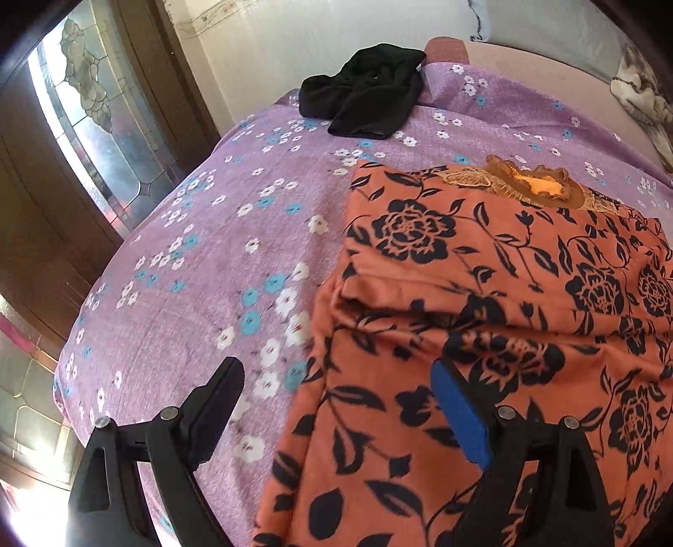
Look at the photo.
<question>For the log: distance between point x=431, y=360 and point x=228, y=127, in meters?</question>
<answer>Looks like 1.194m.</answer>
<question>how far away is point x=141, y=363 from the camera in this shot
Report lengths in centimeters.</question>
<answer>I'd estimate 20.7cm.</answer>
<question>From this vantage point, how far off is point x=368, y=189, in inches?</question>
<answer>It's 9.5in away.</answer>
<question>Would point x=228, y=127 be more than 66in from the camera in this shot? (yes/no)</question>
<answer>No</answer>
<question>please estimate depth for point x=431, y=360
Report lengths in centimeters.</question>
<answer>Point x=431, y=360 sits about 14.5cm away.</answer>
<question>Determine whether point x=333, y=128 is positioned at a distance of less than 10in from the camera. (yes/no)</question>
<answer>No</answer>
